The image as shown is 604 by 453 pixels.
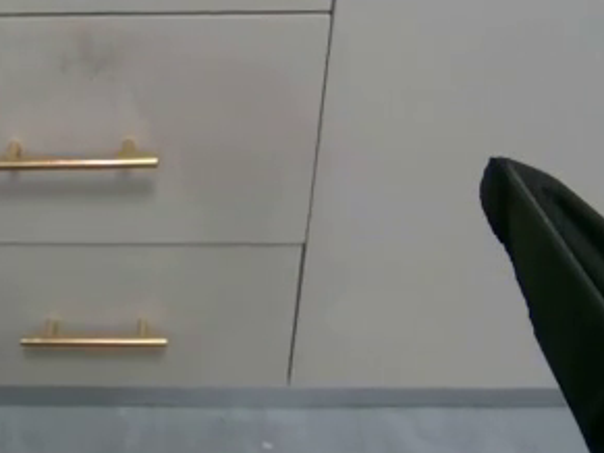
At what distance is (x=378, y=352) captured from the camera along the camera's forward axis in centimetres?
72.4

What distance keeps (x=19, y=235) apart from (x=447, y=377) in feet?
1.50

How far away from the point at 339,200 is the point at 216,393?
0.37m

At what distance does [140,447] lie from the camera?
0.80m

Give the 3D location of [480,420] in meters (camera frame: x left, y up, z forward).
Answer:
(-0.208, -0.232, 0.882)

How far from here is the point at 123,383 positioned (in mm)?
743

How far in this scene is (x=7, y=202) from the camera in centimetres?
56.2

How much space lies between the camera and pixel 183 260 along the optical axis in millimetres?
621

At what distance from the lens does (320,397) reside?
2.849ft

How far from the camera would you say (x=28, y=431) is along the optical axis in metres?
0.80

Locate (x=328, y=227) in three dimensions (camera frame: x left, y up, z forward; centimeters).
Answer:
(-2.1, -0.1, 60.7)

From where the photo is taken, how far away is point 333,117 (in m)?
0.53

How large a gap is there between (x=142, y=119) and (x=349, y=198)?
185 mm

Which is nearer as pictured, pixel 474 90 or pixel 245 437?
pixel 474 90

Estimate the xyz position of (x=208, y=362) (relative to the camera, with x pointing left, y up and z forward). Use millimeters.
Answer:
(100, -143, 722)

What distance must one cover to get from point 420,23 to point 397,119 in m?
0.08

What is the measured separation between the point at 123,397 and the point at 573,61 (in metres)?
0.61

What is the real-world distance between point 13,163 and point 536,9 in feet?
1.32

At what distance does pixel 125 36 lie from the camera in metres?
0.47

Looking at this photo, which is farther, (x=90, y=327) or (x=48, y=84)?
(x=90, y=327)

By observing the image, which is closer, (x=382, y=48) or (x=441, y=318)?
(x=382, y=48)
